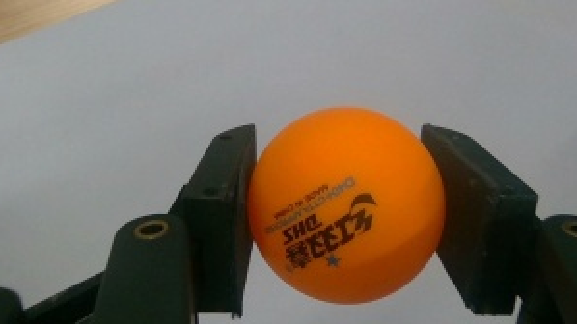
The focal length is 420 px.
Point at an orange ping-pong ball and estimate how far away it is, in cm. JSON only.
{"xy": [346, 205], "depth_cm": 7.9}
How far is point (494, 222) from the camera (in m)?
0.074
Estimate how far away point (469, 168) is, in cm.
8.2
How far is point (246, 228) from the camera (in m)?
0.089
